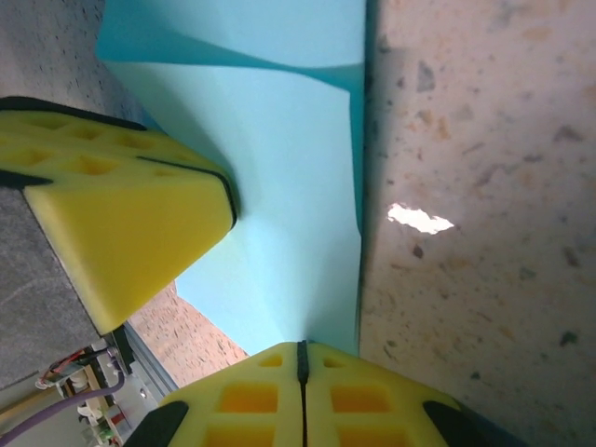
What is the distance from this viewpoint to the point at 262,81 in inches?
2.64

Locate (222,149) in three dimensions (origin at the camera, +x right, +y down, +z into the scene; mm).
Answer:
(-18, -19, 87)

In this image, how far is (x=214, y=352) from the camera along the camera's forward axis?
0.509 ft

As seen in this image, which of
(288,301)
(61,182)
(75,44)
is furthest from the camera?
(75,44)

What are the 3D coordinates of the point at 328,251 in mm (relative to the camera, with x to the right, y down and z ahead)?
(6, 5, 72)

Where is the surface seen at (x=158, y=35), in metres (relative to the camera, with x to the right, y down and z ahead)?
(-0.034, -0.046, 0.086)

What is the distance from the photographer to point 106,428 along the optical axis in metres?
2.132

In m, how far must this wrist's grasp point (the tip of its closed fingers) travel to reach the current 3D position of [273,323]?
0.015

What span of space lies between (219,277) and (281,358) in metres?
0.048

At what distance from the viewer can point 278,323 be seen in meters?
0.100

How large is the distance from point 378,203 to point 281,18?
0.112 ft

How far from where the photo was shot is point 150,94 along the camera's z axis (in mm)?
98

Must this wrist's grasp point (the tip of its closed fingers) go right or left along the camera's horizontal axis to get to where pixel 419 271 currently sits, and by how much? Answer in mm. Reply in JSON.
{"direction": "right", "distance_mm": 18}

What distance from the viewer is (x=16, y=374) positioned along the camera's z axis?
0.268 feet

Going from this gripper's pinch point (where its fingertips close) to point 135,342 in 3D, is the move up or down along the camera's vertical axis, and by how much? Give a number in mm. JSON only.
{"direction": "down", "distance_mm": 64}

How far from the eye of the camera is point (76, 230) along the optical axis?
0.222ft

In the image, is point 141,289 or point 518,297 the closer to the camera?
point 518,297

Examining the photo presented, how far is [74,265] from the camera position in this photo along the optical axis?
0.230ft

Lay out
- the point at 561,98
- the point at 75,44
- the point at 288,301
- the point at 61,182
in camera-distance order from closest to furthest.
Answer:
the point at 561,98
the point at 61,182
the point at 288,301
the point at 75,44

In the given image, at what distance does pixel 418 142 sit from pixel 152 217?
55mm

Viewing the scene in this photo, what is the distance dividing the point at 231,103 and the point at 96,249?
0.040 m

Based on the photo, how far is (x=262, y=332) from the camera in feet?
0.362

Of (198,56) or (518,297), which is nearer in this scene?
(518,297)

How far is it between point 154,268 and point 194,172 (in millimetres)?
24

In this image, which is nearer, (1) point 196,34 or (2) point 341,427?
(2) point 341,427

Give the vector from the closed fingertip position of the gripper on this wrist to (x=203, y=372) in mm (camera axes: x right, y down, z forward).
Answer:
(-49, 38, 87)
